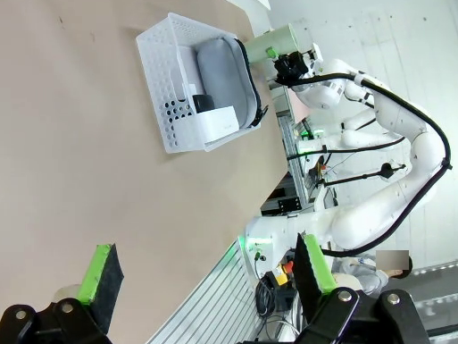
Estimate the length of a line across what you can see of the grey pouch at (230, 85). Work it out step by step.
Actual size: about 18.9 cm
Edges: (212, 39), (247, 127)
Size in pixels = sqrt((247 - 212)^2 + (127 - 39)^2) = 95 px
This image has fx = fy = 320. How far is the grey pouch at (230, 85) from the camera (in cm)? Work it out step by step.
Depth = focal length * actual size / size in pixels = 320 * 18.9 / 95 = 63.7 cm
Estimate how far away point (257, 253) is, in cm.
98.6
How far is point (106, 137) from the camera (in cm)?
40.2
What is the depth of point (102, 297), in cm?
11.0
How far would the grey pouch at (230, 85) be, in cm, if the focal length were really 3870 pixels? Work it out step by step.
Depth = focal length * actual size / size in pixels = 3870 * 18.9 / 95 = 769.9 cm
